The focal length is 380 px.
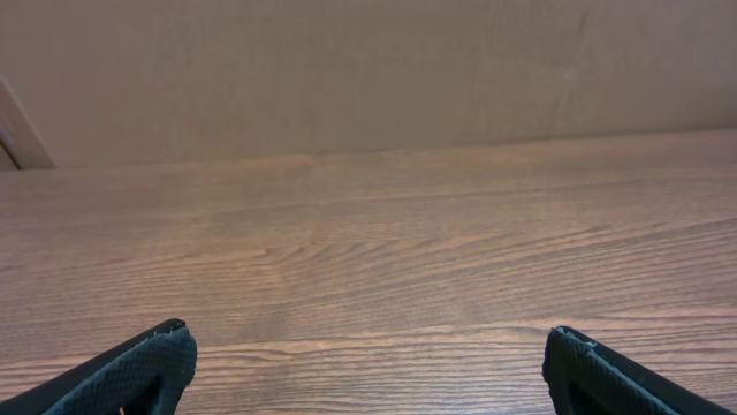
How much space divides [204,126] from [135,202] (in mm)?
154

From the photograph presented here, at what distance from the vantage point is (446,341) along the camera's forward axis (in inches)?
11.40

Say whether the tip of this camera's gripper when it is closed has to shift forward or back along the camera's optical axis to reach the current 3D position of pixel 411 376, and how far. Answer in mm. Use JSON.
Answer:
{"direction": "forward", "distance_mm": 170}

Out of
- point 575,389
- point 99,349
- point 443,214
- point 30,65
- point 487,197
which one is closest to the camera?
point 575,389

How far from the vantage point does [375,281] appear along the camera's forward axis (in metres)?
0.35

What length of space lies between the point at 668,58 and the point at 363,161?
1.635ft

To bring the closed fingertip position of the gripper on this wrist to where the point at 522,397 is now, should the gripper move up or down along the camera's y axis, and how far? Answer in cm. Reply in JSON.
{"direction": "down", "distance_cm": 9.2}

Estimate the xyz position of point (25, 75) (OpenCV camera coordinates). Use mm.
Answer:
(-477, -185, 514)

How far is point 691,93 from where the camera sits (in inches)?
24.07

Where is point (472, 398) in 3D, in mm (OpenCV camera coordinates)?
(69, 127, 250)

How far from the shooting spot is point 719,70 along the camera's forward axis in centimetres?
59.1

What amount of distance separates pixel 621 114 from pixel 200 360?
0.70 m

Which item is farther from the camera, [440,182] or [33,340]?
[440,182]

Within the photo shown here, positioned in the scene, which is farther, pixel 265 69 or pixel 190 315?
pixel 265 69

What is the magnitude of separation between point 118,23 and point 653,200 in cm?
71.6

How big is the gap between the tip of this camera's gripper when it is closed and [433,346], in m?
0.21

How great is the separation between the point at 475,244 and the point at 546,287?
0.08 metres

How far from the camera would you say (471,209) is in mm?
452

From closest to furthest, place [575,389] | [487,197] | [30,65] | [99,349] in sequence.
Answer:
[575,389]
[99,349]
[487,197]
[30,65]

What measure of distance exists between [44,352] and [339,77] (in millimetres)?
449

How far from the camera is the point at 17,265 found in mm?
389

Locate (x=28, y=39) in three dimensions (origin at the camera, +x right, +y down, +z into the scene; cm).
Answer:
(-44.9, -22.2, 48.8)

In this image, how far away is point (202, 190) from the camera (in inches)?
20.37

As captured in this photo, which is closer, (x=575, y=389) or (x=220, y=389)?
(x=575, y=389)

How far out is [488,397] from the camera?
25.0 cm

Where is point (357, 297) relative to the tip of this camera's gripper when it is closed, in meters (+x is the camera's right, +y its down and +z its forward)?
(-0.010, 0.045, 0.238)

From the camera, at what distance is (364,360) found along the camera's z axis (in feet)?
0.91
